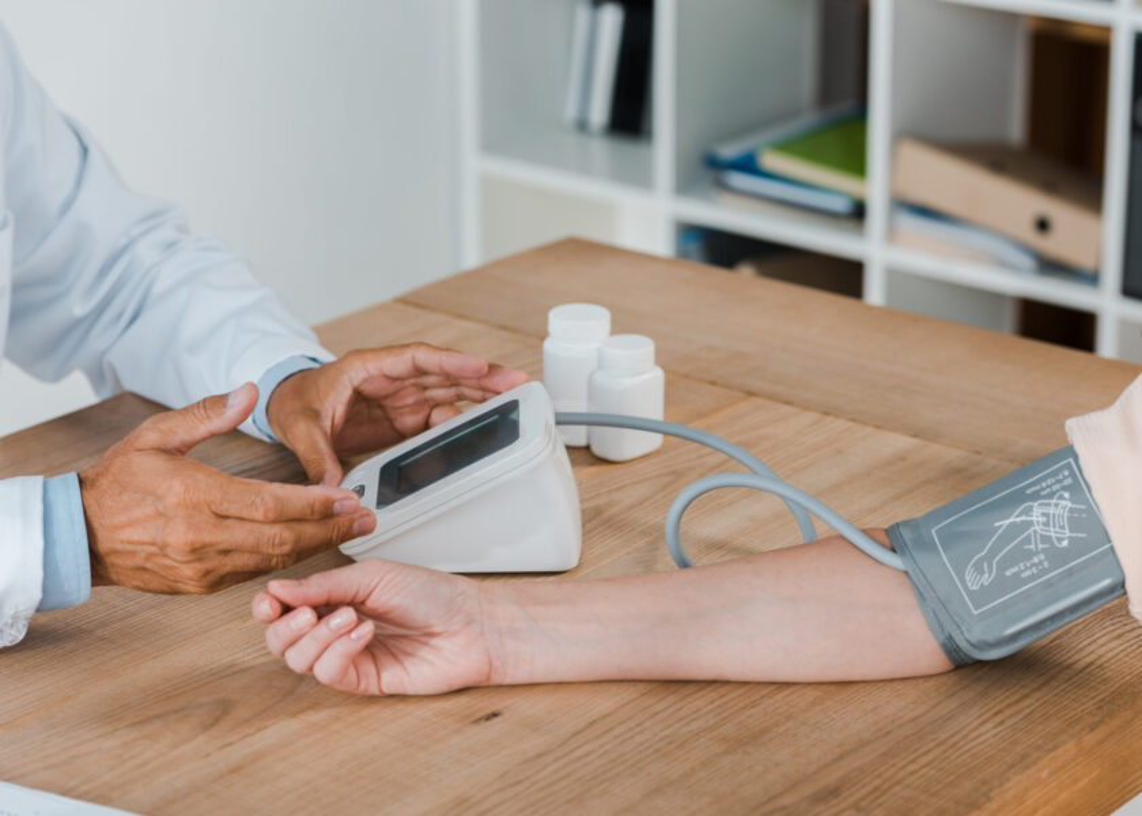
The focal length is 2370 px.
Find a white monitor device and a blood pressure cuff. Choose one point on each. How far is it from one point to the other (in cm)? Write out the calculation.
White monitor device: pixel (475, 491), depth ≈ 144.9 cm
Blood pressure cuff: pixel (1010, 559), depth ≈ 138.2 cm
Gap across the image ≈ 31.7 cm
Depth gap = 144.9 − 138.2 = 6.7 cm
Straight-line distance = √(gap across the image² + depth gap²) = √(31.7² + 6.7²) = 32.4 cm
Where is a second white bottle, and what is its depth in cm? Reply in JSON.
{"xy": [626, 396], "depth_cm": 161.7}
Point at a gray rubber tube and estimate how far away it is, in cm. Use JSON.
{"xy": [737, 480], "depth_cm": 145.5}
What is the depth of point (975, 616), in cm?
137.4
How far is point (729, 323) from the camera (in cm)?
190.1
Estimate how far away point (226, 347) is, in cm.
175.0
